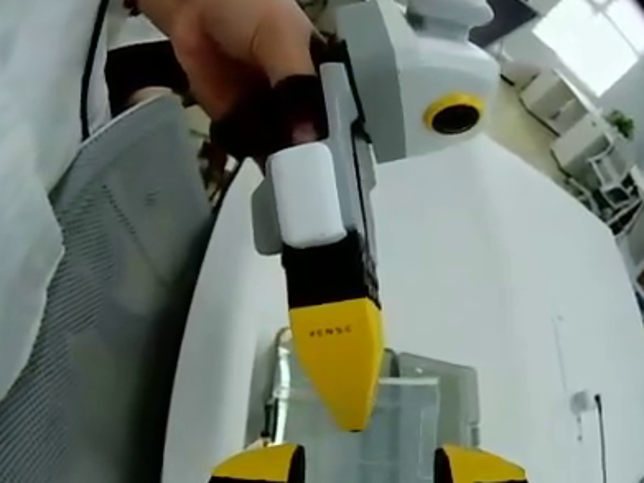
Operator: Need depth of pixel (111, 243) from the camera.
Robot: ~23.9 centimeters
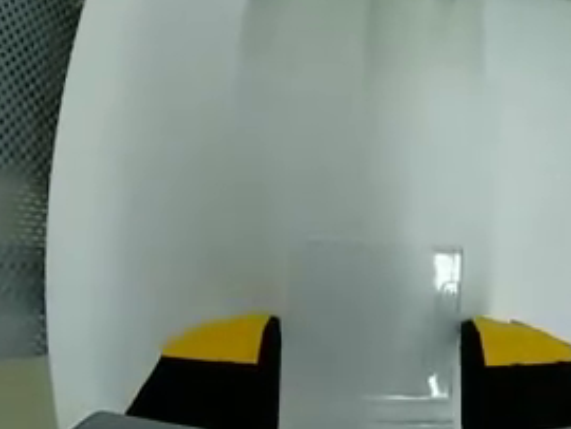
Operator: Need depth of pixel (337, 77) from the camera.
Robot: ~13.1 centimeters
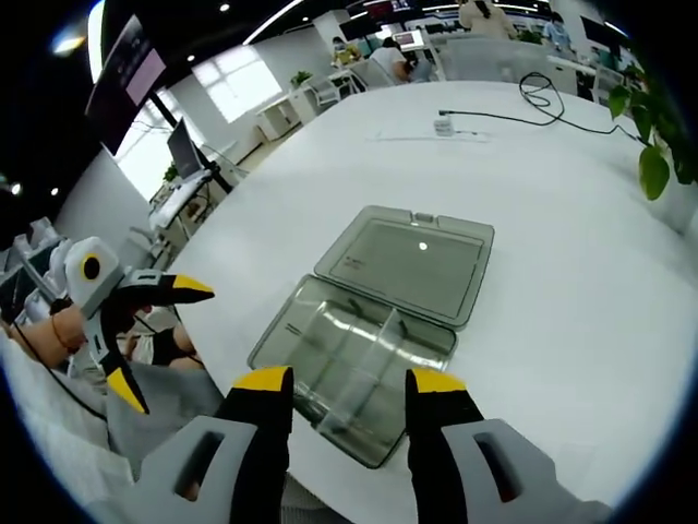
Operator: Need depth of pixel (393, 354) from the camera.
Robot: ~20.2 centimeters
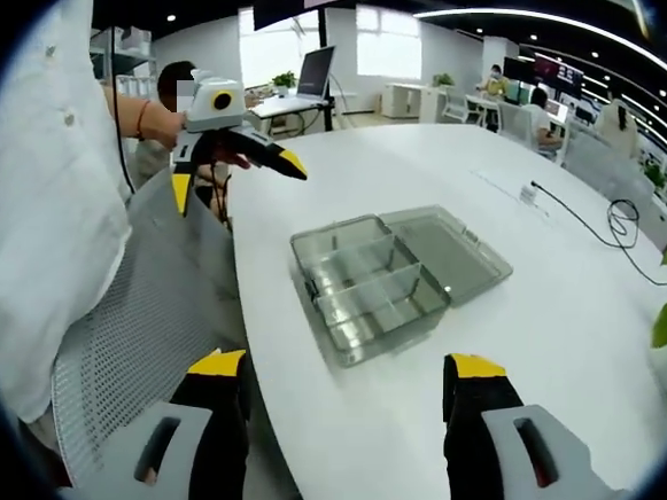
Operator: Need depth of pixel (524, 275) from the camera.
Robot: ~27.1 centimeters
